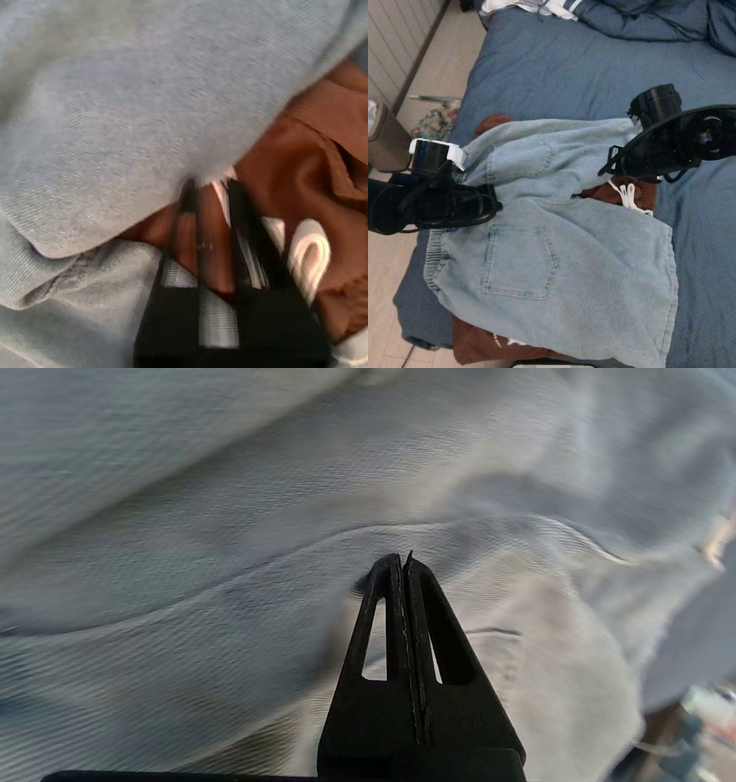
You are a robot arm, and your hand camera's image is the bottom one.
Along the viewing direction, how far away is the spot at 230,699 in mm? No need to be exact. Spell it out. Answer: one hundred twenty-seven millimetres
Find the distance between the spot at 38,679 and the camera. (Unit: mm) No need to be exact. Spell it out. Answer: one hundred three millimetres
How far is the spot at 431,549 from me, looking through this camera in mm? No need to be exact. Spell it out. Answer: one hundred forty-eight millimetres
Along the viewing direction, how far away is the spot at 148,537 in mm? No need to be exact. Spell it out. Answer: one hundred seven millimetres
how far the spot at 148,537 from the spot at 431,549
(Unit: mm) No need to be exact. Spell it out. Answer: ninety-seven millimetres
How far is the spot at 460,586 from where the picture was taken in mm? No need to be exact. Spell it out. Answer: one hundred fifty-six millimetres
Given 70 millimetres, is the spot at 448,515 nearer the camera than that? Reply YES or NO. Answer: NO
